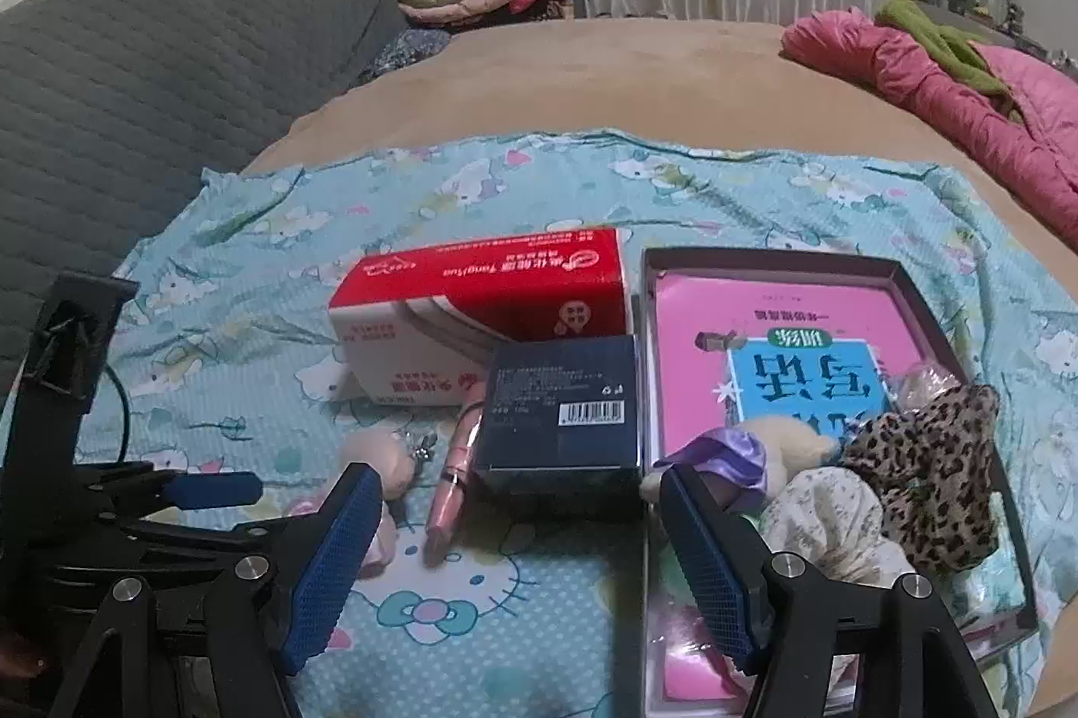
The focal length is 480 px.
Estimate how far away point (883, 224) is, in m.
0.376
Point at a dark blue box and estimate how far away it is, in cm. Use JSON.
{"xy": [561, 419], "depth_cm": 21.1}
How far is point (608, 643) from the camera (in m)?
0.189
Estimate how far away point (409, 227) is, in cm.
47.7
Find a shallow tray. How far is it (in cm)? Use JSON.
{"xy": [788, 259], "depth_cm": 32.1}
